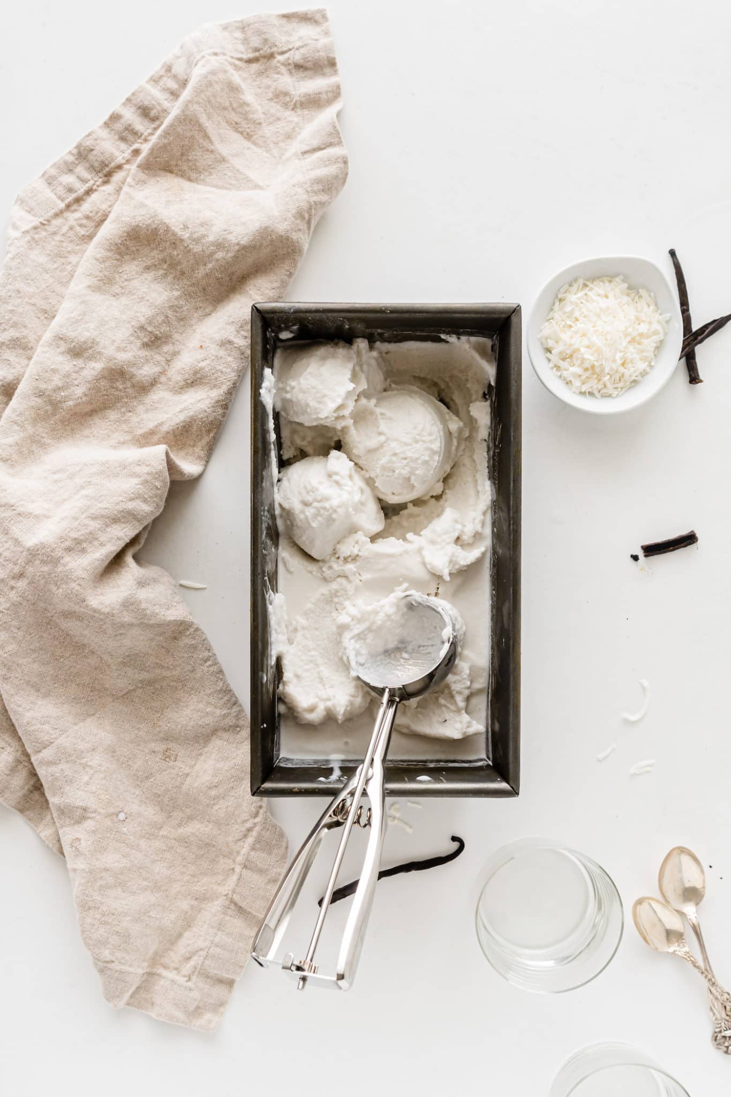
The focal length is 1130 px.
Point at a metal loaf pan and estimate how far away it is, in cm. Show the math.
Pixel: (501, 562)
Edges: (391, 307), (396, 794)
Apparent size = √((396 - 391)² + (794 - 307)²) = 487 px
True size ≈ 22.9 cm
Depth = focal length · true size / apparent size = 1130 · 22.9 / 487 = 53.1 cm
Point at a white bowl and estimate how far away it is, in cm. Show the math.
Pixel: (634, 280)
Edges: (575, 407), (643, 259)
Apparent size = √((643 - 575)² + (407 - 259)²) = 163 px
True size ≈ 8.4 cm
Depth = focal length · true size / apparent size = 1130 · 8.4 / 163 = 58.2 cm
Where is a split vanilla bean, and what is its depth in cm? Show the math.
Pixel: (401, 869)
Edges: (318, 901), (464, 847)
Apparent size = √((464 - 318)² + (901 - 847)²) = 156 px
True size ≈ 8.4 cm
Depth = focal length · true size / apparent size = 1130 · 8.4 / 156 = 60.8 cm
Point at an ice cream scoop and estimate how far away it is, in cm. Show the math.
Pixel: (396, 682)
Edges: (297, 985), (426, 597)
Apparent size = √((426 - 297)² + (985 - 597)²) = 409 px
True size ≈ 19.3 cm
Depth = focal length · true size / apparent size = 1130 · 19.3 / 409 = 53.3 cm
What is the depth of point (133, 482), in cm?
57.8
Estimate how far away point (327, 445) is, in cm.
57.2
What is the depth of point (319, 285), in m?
0.607
